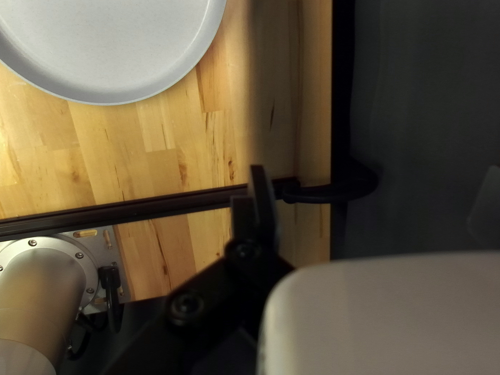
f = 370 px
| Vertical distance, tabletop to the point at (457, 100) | 0.090 m |
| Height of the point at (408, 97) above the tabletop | 0.026 m |
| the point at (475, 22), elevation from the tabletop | 0.093 m |
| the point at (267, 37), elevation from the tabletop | 0.000 m |
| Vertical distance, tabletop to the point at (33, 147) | 0.000 m |
